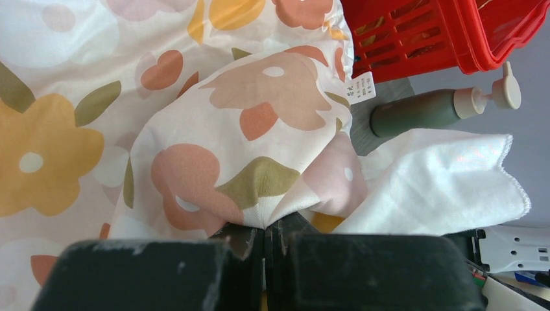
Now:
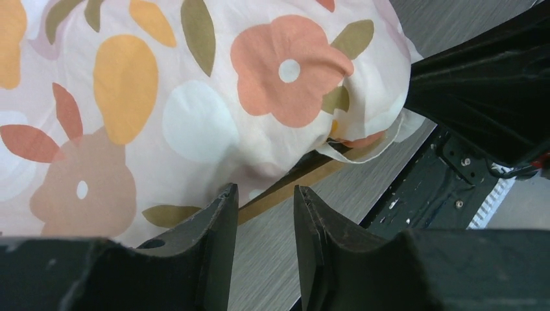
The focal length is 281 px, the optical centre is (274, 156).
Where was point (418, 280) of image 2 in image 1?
on the gripper
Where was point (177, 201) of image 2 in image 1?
out of view
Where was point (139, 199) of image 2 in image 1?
out of view
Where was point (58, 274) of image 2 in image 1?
on the gripper
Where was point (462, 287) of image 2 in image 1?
on the gripper
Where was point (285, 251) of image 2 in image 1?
out of view
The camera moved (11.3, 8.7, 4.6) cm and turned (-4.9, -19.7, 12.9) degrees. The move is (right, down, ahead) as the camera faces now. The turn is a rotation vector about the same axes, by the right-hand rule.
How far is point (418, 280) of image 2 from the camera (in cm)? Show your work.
Same point in image 1: it moves with the camera, so can't triangulate
Estimated depth: about 3.3 cm
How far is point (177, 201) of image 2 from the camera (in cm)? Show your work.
Same point in image 1: out of view, so can't triangulate
Estimated depth: about 13.4 cm
